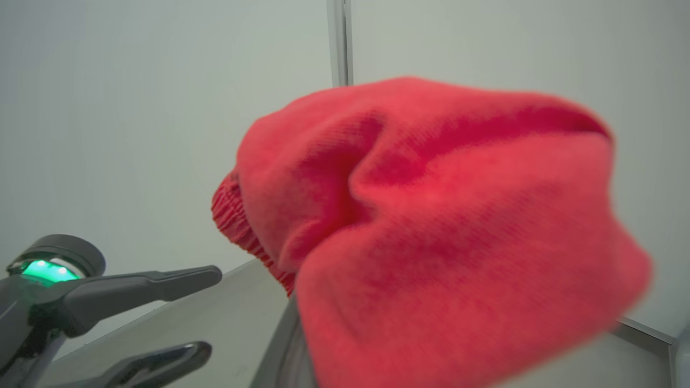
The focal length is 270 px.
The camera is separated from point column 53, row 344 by 12.0cm.
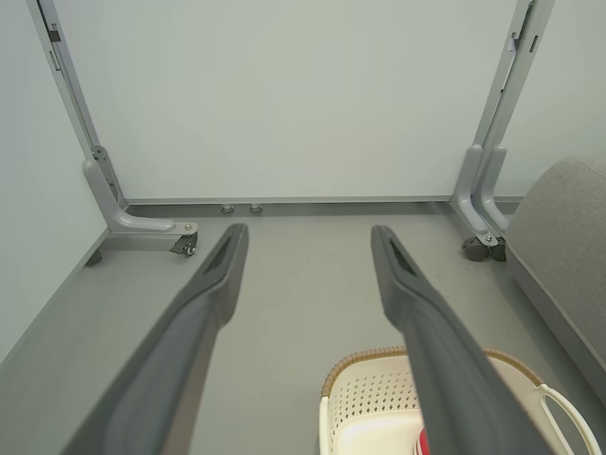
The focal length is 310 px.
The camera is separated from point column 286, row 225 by 90.3cm.
